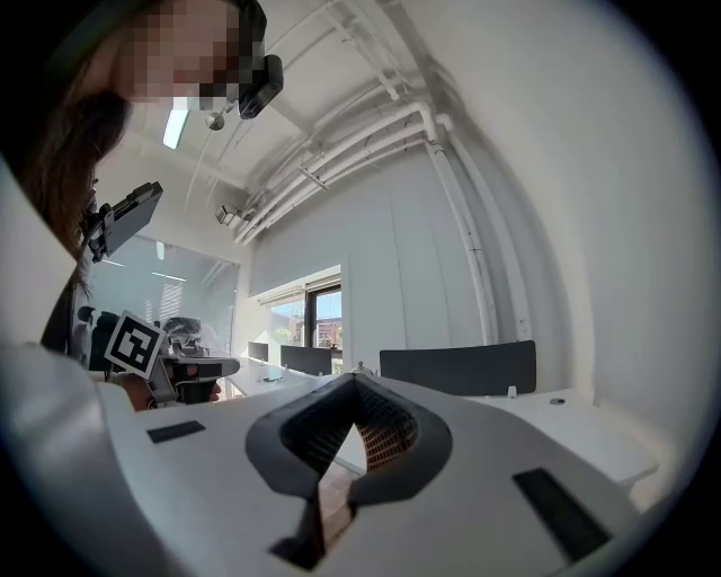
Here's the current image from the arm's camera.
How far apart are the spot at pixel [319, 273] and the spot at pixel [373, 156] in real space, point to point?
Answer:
Approx. 1.39 m.
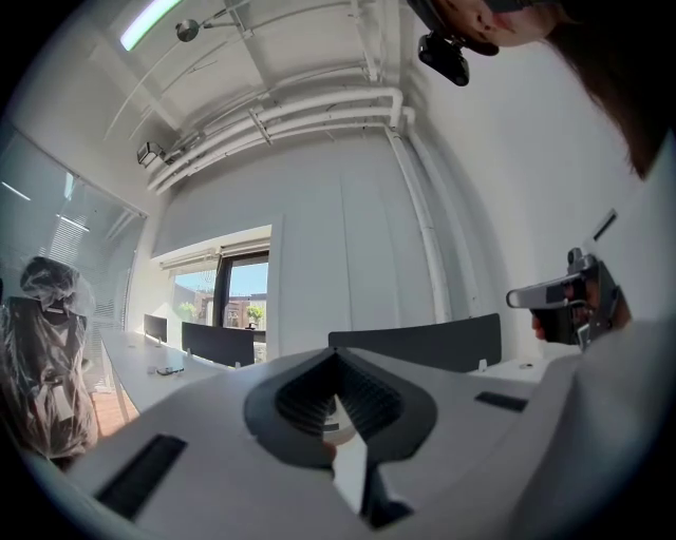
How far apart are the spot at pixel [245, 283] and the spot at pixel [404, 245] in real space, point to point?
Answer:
Approx. 1.45 m.
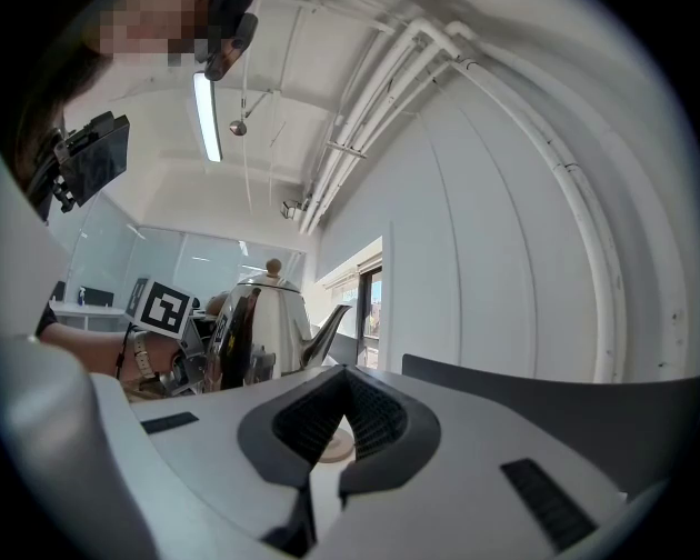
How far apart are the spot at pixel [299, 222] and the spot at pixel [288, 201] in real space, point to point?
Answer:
Approx. 0.48 m.
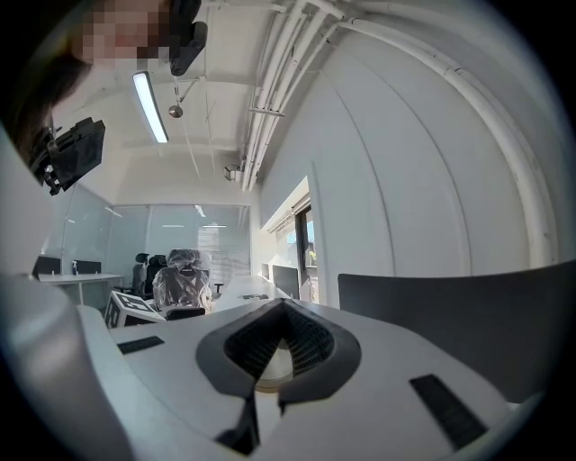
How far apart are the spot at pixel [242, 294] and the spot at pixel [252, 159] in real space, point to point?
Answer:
Approx. 2.27 m.
